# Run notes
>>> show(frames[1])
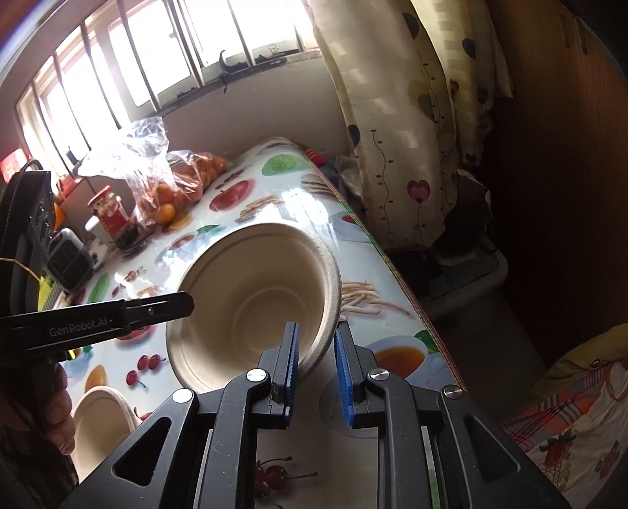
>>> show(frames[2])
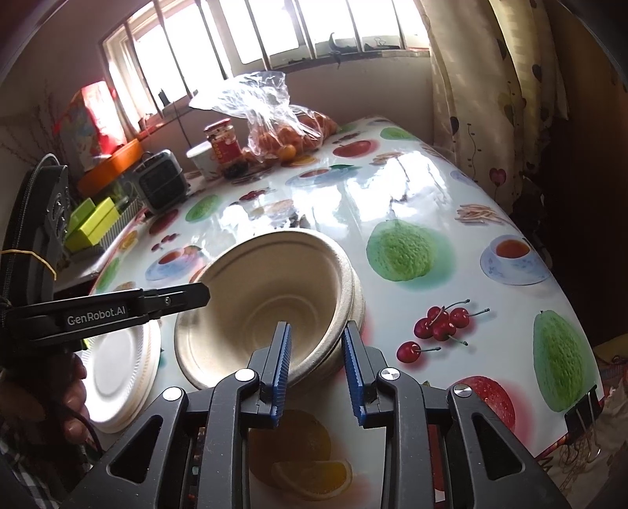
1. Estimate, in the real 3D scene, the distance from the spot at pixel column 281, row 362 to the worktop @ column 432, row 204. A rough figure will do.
0.27 m
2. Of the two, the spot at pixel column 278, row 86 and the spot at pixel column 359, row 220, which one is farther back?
The spot at pixel column 278, row 86
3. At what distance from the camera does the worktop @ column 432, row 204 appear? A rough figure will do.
0.27 m
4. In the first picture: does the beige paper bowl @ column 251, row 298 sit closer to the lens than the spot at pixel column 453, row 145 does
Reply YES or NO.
YES
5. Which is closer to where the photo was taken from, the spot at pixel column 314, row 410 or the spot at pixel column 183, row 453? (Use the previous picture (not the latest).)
The spot at pixel column 183, row 453
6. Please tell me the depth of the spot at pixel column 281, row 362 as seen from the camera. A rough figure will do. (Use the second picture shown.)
0.09 m
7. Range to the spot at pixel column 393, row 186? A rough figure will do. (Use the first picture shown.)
0.40 m
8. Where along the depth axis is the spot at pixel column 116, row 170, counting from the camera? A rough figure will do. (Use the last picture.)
0.55 m
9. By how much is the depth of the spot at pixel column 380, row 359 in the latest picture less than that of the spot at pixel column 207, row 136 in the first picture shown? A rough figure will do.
0.44 m
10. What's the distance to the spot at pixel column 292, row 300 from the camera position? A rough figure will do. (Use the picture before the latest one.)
0.18 m
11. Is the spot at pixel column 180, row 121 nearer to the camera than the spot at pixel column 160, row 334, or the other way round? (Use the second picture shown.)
The spot at pixel column 160, row 334
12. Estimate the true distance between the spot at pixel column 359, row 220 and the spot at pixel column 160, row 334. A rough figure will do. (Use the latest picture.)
0.28 m
